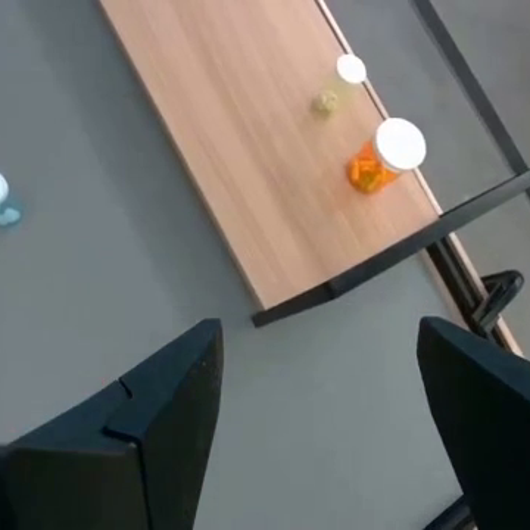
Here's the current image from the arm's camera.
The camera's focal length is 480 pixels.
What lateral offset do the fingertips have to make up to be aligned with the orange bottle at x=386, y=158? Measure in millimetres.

right by 66 millimetres

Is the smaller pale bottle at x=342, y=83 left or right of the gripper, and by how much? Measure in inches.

right by 1.3 inches

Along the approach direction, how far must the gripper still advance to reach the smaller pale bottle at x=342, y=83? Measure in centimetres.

32.4 centimetres

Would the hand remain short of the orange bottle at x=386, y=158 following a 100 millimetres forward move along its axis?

yes

